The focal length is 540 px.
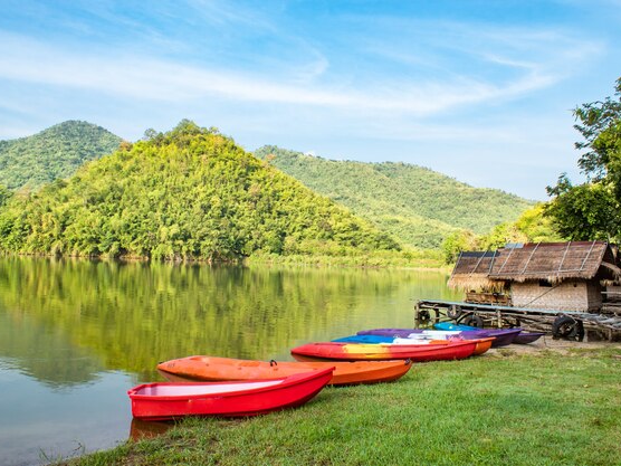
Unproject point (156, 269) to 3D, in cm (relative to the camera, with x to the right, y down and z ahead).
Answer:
(-1812, 436, 6347)

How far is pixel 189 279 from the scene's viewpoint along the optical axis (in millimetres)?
48544

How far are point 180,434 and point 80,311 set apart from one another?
64.8 feet

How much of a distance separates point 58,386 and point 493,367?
10.6 m

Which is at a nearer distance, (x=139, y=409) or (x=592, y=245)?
(x=139, y=409)

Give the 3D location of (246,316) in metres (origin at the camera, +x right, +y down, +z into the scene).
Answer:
(-3.09, 4.04, 25.95)

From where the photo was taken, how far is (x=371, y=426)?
795 cm

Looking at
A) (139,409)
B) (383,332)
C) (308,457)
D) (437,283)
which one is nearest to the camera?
(308,457)

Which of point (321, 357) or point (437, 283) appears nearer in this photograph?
point (321, 357)

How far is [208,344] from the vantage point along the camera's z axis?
62.0 ft

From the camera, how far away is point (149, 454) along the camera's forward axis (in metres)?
7.58

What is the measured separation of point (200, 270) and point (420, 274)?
1129 inches

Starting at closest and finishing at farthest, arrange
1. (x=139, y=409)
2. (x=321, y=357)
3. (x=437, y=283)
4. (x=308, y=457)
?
(x=308, y=457) < (x=139, y=409) < (x=321, y=357) < (x=437, y=283)

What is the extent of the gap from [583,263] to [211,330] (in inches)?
572

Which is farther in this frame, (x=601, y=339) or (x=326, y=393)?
(x=601, y=339)

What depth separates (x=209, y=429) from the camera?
28.1 ft

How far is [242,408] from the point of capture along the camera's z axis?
908 cm

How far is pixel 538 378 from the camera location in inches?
447

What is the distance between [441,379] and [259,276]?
4592 centimetres

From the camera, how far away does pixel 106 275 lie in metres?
49.6

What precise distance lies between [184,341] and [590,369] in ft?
42.4

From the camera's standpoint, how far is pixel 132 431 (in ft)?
32.5

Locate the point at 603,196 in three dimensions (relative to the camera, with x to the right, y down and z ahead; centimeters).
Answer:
(1138, -143, 2107)
